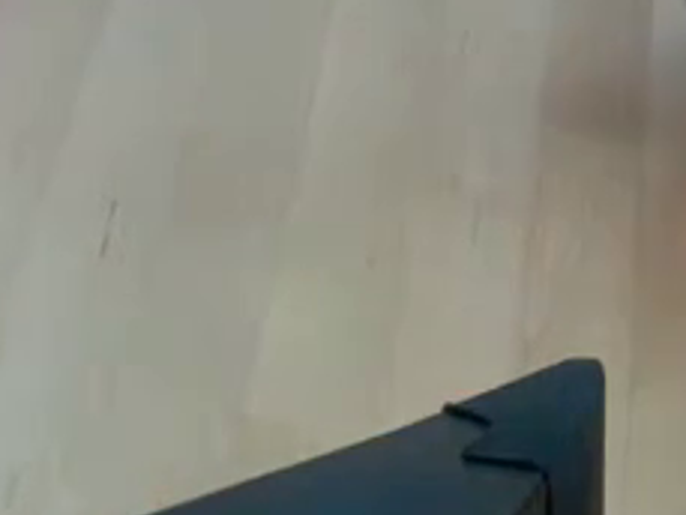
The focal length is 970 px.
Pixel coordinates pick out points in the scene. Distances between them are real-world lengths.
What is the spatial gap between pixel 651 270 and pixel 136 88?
24.0 cm

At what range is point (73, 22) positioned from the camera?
46.7 centimetres

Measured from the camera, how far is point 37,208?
42.9 cm

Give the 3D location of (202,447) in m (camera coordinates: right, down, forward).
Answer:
(-0.050, 0.072, 0.386)

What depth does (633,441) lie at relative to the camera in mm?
380

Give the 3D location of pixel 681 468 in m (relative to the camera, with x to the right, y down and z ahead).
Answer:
(0.136, 0.086, 0.374)

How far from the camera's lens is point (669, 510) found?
368mm

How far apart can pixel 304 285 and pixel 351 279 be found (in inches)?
0.77

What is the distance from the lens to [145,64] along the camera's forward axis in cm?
45.7

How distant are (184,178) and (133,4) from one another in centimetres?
9.5

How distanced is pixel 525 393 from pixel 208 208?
13.68 inches

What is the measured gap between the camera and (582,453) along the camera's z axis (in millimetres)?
77

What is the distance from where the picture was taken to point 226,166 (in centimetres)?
43.6

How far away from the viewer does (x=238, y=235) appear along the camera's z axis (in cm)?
42.2

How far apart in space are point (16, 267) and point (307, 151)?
0.12 metres

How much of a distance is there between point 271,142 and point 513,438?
375 mm

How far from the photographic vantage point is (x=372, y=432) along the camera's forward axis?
0.39m

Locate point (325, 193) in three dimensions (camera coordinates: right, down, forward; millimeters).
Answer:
(-6, -28, 429)
